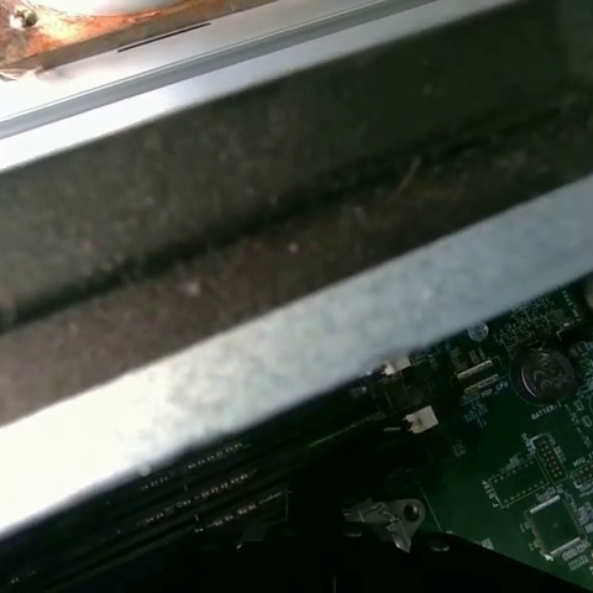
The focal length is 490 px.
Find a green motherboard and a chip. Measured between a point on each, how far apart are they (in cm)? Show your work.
Green motherboard: pixel (547, 482), depth ≈ 17.4 cm
Chip: pixel (550, 519), depth ≈ 17.1 cm
Gap across the image ≈ 1.2 cm
Depth gap = 17.4 − 17.1 = 0.3 cm
Distance = √(gap across the image² + depth gap²) = √(1.2² + 0.3²) = 1.2 cm
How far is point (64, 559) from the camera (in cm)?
15.5
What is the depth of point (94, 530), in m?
0.157
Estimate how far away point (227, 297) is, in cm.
2.8
